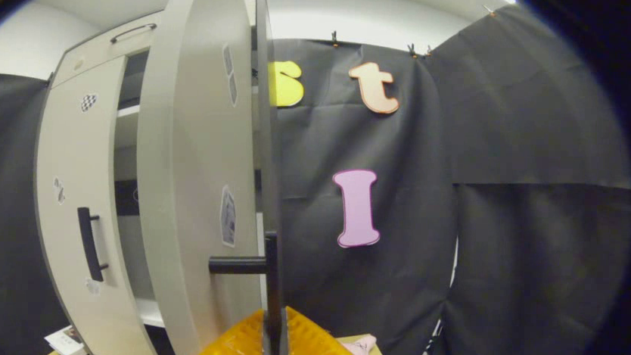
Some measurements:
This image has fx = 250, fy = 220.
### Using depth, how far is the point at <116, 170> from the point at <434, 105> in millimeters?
1278

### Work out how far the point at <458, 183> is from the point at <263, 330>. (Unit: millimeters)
1045

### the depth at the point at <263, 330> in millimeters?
99

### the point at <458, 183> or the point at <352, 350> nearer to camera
point at <352, 350>

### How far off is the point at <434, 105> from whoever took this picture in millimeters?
998

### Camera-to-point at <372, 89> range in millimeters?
966

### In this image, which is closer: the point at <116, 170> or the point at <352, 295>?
point at <116, 170>

